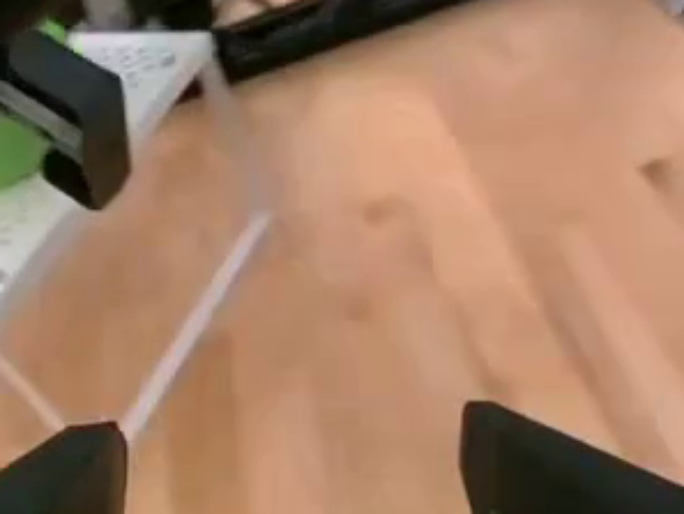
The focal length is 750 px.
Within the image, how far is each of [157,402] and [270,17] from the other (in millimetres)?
407

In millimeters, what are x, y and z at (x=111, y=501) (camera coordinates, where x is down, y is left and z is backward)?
(31, 29, -91)

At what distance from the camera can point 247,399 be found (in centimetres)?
45.5

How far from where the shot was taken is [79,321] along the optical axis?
0.529 metres

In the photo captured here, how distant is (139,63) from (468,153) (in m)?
0.246

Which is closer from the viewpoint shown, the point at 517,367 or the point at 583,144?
the point at 517,367

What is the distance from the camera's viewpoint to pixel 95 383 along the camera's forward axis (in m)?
0.487

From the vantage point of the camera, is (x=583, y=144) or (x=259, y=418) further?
(x=583, y=144)

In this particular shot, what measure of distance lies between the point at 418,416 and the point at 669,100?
0.962ft

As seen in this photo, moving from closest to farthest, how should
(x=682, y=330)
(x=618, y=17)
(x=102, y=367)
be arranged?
(x=682, y=330)
(x=102, y=367)
(x=618, y=17)

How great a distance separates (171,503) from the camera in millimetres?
416

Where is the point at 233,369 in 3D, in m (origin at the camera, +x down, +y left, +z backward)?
(0.073, 0.070, -0.473)

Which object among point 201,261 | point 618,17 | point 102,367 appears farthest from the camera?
point 618,17

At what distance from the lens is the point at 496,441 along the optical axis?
0.317 feet

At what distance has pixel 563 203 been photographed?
1.681 ft

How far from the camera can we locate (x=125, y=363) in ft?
1.617

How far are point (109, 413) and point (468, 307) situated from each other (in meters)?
0.237

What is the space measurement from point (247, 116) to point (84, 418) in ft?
1.006

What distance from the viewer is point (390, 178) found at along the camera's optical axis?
1.845 feet

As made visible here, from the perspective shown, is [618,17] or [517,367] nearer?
[517,367]

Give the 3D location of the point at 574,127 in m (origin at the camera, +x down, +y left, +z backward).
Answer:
(-0.089, -0.158, -0.557)

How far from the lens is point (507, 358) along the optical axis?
1.449ft

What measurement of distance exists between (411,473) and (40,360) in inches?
10.94
